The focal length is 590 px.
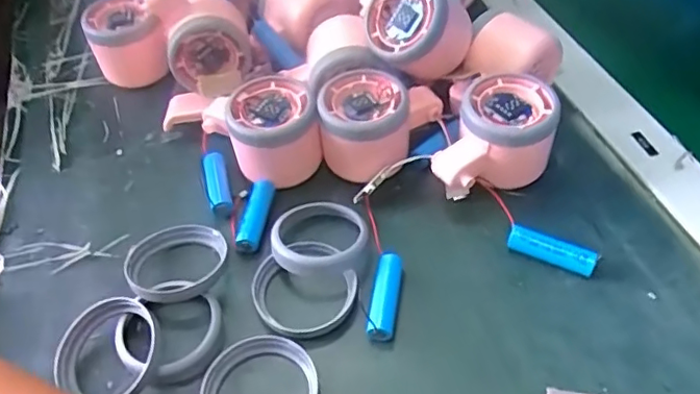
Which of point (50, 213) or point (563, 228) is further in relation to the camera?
point (50, 213)

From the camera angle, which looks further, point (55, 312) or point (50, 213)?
point (50, 213)

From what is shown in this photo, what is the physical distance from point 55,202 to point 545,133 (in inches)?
12.73

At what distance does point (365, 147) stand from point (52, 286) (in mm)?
208

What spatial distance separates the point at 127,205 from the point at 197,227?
0.204ft

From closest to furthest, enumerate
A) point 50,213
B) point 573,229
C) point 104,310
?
point 104,310 < point 573,229 < point 50,213

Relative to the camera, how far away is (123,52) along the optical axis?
45.3 centimetres

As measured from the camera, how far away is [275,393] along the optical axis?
0.985 ft

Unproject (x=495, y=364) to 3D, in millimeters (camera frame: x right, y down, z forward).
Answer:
(76, 87, 308)

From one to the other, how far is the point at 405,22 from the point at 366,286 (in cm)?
17.1

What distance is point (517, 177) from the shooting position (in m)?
0.374

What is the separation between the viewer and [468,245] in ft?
1.167

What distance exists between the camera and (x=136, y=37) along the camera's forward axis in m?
0.437

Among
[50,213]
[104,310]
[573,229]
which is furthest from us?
[50,213]

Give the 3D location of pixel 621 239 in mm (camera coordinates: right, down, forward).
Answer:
(161, 25, 352)

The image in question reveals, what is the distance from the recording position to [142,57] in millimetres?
456

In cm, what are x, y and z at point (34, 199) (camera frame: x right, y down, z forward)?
(-21.7, 0.2, 40.7)

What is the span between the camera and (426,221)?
37.0 cm

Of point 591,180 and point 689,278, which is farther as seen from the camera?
point 591,180

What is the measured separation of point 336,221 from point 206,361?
0.378ft

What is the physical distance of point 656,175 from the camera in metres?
0.382

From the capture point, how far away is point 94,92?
1.557 ft

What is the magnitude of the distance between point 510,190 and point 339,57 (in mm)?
144
